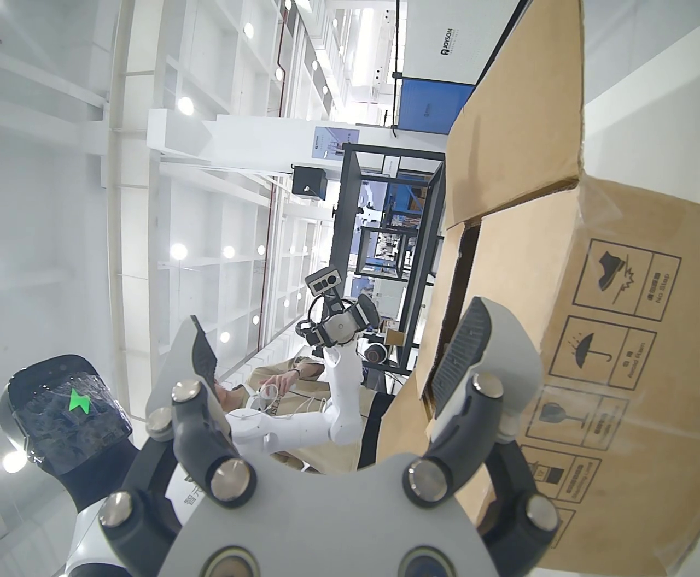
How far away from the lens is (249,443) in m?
0.619

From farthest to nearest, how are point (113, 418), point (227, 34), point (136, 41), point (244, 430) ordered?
point (227, 34) → point (136, 41) → point (244, 430) → point (113, 418)

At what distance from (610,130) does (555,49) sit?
275mm

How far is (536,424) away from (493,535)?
10.7 cm

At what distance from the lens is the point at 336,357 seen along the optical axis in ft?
2.047

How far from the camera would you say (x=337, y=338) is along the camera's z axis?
459mm

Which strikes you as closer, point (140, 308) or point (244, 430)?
point (244, 430)

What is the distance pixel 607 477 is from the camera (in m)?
0.136

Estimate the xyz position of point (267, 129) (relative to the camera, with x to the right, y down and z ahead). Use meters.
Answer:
(-1.041, -2.178, 3.640)

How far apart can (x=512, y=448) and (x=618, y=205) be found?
12.4cm

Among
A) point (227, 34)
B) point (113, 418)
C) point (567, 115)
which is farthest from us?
point (227, 34)

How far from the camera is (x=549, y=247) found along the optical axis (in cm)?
13.7

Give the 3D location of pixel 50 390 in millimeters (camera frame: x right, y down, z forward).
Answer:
(-506, 183, 426)

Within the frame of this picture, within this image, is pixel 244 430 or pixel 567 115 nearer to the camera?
pixel 567 115

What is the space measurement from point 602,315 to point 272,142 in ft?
13.872

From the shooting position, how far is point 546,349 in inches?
5.17

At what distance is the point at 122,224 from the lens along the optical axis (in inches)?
123.23

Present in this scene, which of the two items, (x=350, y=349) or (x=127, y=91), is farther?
(x=127, y=91)

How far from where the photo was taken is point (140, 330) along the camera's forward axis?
3.325 metres

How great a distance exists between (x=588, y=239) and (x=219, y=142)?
4.566 m

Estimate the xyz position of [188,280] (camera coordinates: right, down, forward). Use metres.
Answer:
(-2.407, -0.061, 4.127)

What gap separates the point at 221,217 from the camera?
179.16 inches

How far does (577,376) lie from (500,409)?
0.332ft
